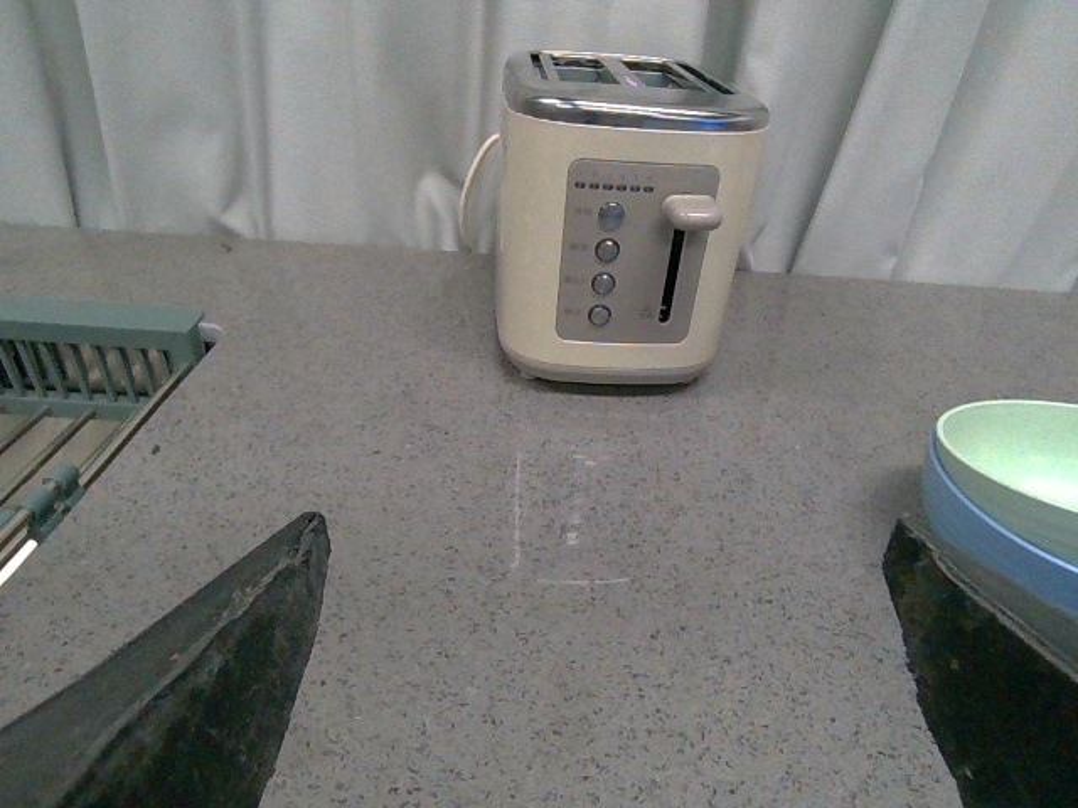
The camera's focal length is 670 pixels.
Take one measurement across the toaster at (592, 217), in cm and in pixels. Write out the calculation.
True span ≈ 15.2 cm
Endpoints: (498, 212), (744, 226)
Span in pixels = sqrt((744 - 498)^2 + (226 - 212)^2) = 246 px
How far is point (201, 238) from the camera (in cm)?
68.6
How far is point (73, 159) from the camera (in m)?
0.66
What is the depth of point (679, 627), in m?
0.31
